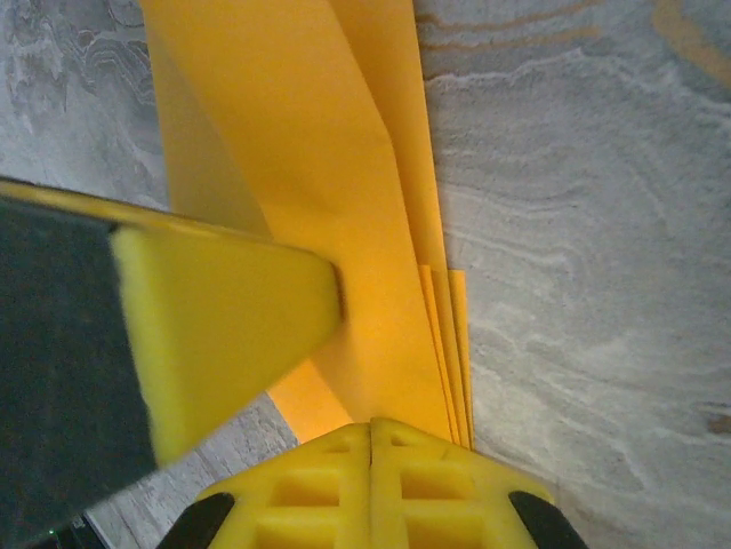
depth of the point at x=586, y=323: 6.3 centimeters
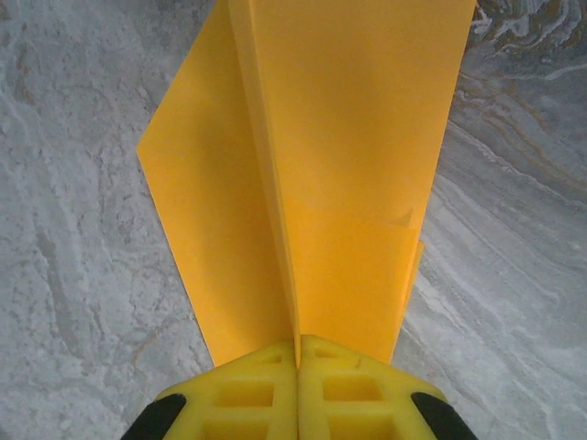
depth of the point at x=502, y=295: 9.4 centimeters
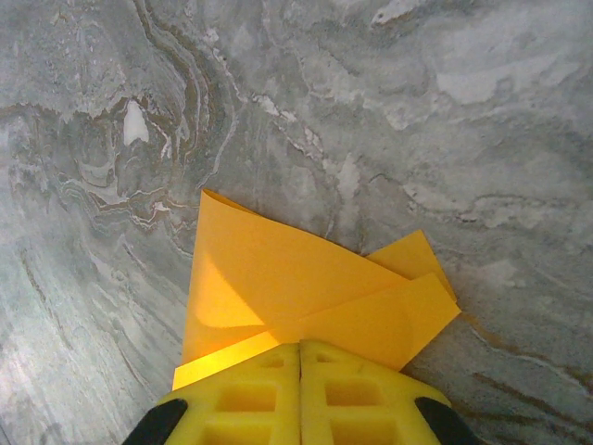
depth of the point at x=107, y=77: 15.8 centimeters
